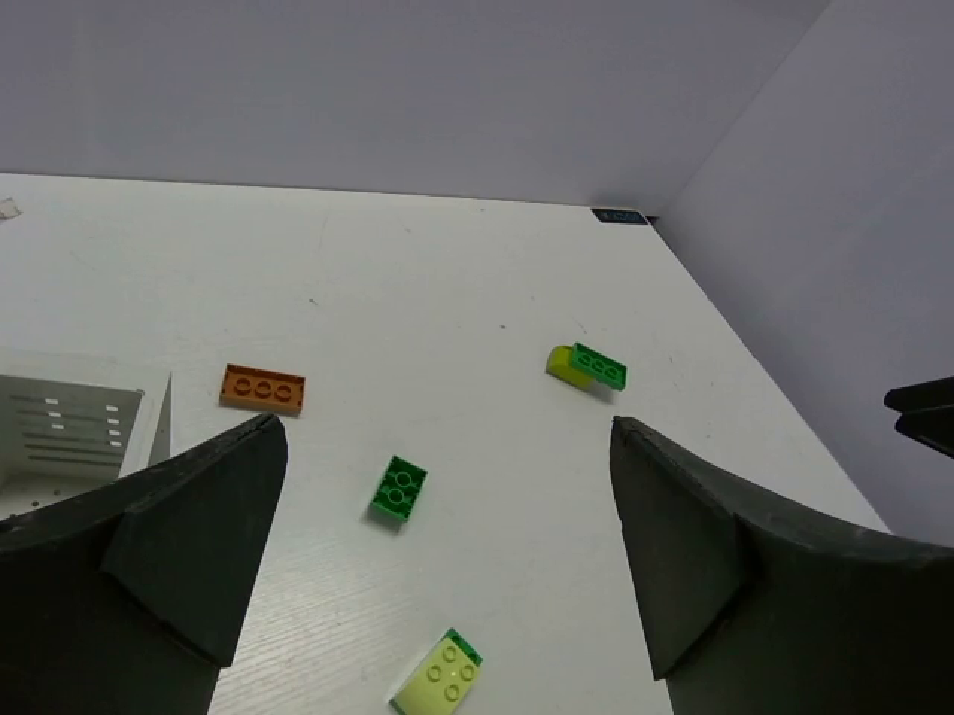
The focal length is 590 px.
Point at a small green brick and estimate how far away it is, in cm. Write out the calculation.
Position in the image: (403, 480)
Opposite edges: (388, 515), (409, 464)
Span in the image = √((409 − 388)² + (515 − 464)²) = 55 px
Physical span ≈ 4.5 cm
Distance = focal length × physical span ÷ span in the image = 590 × 4.5 ÷ 55 = 48.3 cm
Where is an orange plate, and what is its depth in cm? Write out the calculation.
Position in the image: (254, 388)
Opposite edges: (222, 383), (303, 397)
Span in the image = √((303 − 222)² + (397 − 383)²) = 82 px
Physical span ≈ 6.4 cm
Distance = focal length × physical span ÷ span in the image = 590 × 6.4 ÷ 82 = 46.0 cm
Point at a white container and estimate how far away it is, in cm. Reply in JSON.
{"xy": [84, 420], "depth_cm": 32.4}
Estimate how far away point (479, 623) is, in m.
0.44
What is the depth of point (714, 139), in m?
0.89
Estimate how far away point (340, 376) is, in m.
0.53
